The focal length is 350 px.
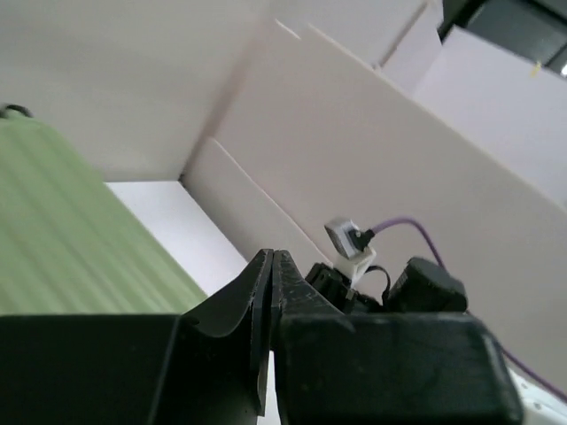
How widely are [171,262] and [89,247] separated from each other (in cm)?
7.5

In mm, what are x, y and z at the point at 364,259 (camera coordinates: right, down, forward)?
(90, 49, 399)

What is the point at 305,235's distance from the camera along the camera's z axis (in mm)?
814

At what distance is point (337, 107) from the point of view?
0.745 metres

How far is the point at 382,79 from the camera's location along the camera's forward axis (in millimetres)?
696

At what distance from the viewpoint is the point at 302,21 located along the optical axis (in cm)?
89.5

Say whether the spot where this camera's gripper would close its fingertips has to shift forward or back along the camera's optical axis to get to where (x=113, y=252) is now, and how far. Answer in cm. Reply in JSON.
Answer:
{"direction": "forward", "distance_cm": 16.1}

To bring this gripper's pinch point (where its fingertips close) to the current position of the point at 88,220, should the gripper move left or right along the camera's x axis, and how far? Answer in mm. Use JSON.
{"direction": "left", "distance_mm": 179}

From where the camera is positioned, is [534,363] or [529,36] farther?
[529,36]

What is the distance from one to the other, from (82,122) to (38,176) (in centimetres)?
39.9

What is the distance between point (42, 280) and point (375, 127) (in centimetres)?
62.9

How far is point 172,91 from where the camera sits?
76.2 centimetres

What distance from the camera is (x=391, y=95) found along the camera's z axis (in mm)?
690

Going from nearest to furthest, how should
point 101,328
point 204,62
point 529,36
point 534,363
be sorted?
point 101,328
point 534,363
point 204,62
point 529,36

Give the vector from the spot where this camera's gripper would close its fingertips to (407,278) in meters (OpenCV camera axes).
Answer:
(0.135, 0.049, 0.220)

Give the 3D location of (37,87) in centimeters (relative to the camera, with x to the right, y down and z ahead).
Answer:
(-40.6, -21.3, 56.1)

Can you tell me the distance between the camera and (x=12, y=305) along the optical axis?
229 mm

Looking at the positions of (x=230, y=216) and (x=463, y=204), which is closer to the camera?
(x=463, y=204)

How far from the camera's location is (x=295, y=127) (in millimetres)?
795

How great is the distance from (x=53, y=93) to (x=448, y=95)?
65.40 inches

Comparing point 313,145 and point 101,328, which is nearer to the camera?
point 101,328

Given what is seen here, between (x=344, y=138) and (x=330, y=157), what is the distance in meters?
0.050

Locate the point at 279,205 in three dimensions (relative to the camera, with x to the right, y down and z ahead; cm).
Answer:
(-1.6, -2.8, 83.9)

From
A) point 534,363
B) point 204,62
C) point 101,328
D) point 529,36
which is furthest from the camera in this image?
point 529,36

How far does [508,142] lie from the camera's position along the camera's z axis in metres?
1.562

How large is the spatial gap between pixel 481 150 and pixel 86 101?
0.733m

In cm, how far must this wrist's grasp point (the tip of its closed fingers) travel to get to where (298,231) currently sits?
67.4
